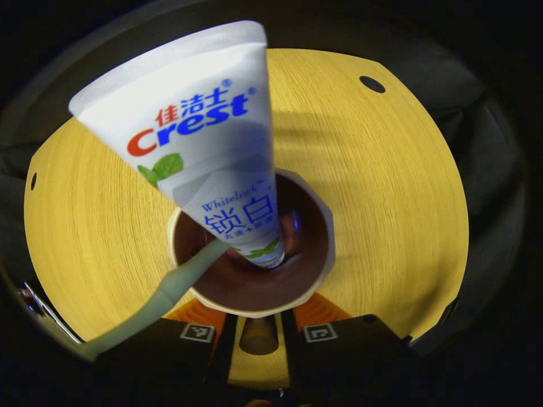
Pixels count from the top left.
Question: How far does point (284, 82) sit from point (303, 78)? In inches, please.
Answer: around 1.4in

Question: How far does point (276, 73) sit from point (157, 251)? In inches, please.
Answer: around 13.0in

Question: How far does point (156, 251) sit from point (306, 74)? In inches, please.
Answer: around 14.1in

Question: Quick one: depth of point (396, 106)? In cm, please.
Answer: around 22.1cm

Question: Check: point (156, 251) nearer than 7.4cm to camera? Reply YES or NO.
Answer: NO

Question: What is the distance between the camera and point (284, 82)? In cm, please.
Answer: around 21.3cm

